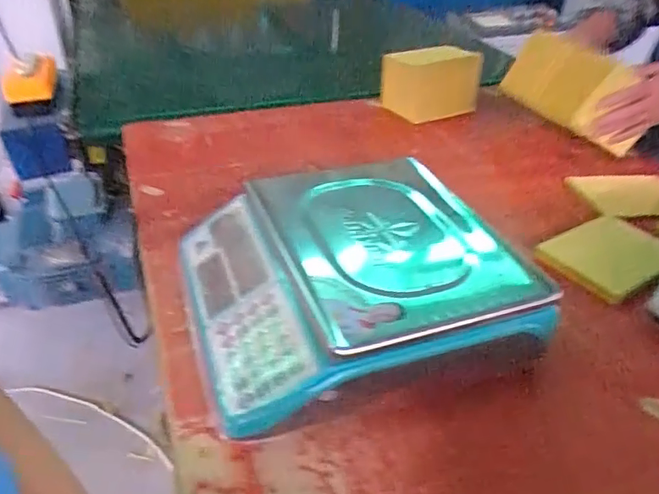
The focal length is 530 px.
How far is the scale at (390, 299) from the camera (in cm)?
58.4
